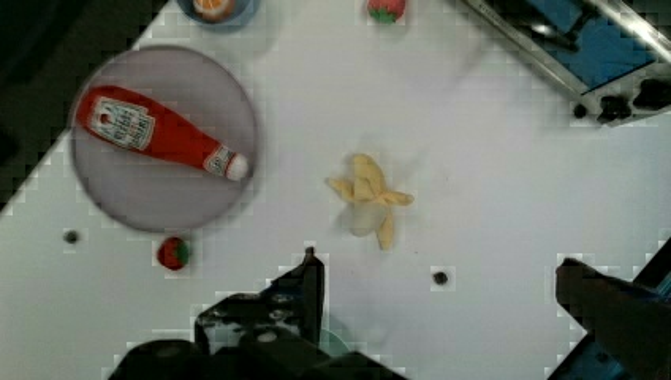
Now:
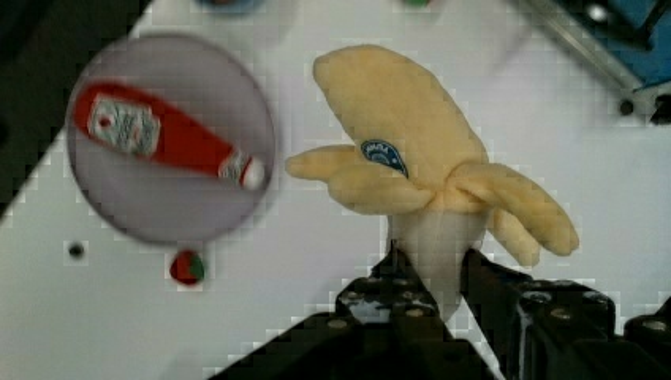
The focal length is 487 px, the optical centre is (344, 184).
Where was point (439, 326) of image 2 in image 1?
on the gripper
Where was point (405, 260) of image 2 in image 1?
on the gripper
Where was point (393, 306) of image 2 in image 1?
on the gripper
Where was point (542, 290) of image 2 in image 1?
on the gripper
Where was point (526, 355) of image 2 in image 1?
on the gripper
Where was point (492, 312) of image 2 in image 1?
on the gripper
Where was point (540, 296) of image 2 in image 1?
on the gripper
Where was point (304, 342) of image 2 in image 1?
on the gripper
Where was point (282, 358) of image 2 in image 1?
on the gripper
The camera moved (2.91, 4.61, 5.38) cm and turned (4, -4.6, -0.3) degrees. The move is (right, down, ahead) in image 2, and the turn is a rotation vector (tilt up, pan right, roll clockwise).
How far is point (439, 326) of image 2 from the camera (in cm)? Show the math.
Match in image 1: it moves with the camera, so can't triangulate
Depth ~ 10.8 cm
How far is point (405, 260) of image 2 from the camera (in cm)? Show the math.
Match in image 1: it moves with the camera, so can't triangulate
Depth ~ 15.2 cm
